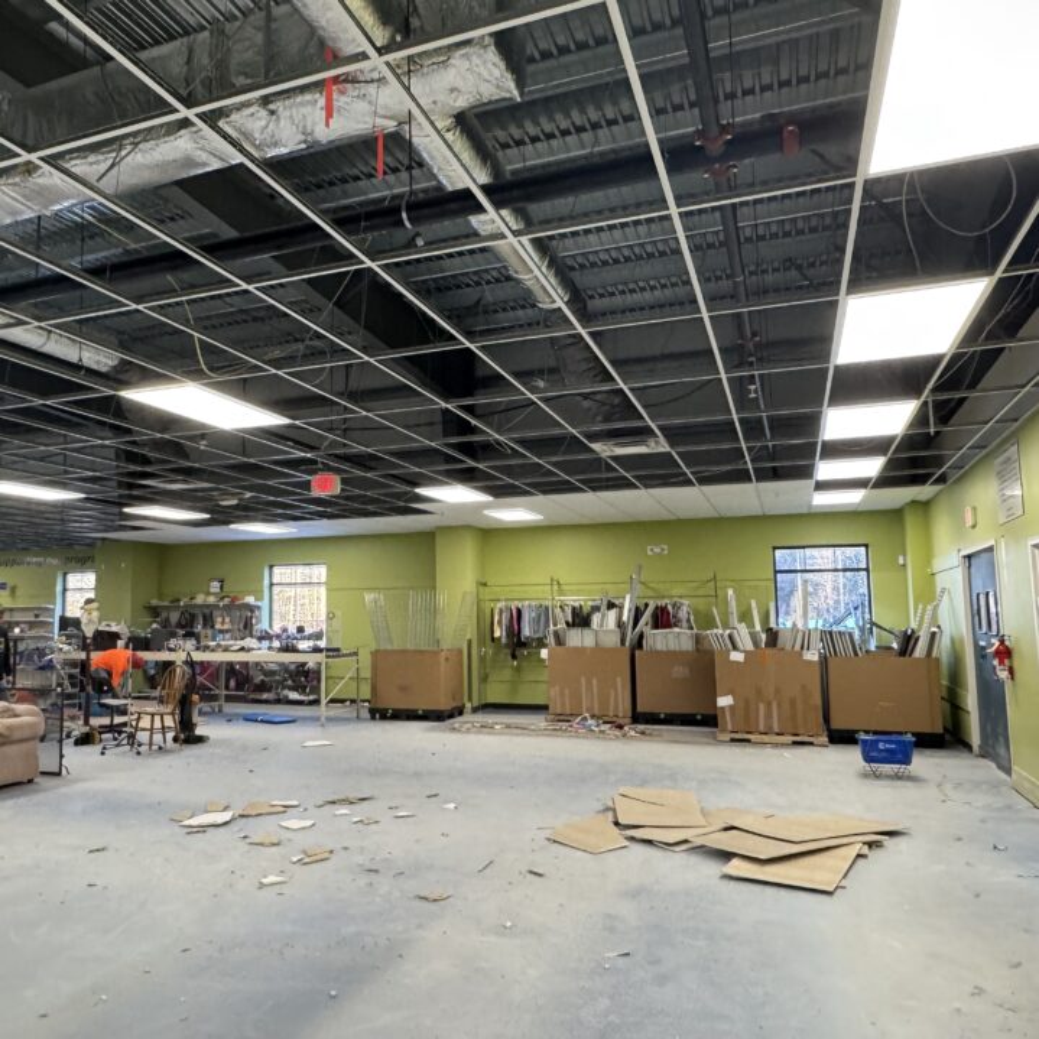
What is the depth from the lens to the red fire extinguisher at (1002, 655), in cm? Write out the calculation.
Opposite edges: (997, 636), (1012, 680)
Physical size across the view ~ 38.0 cm
Apparent size = sqrt((1012 - 997)**2 + (680 - 636)**2) = 46 px
Focal length ~ 760 px
Depth = focal length * physical size / apparent size = 760 * 38.0 / 46 = 627.8 cm
